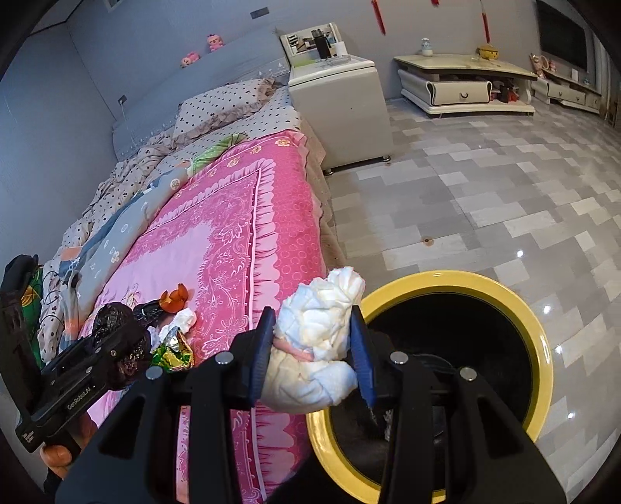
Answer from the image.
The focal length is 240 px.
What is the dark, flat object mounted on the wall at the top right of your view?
It is a flat-screen television.

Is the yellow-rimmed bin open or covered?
The yellow-rimmed bin is open, with no lid over it.

Depth to the crinkled foil wrapper @ x=173, y=355, please. Reply in plain English.
Approximately 28.9 centimeters.

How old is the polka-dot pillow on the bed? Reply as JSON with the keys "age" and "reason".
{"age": null, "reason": "The pillow's age can't be told from a photo."}

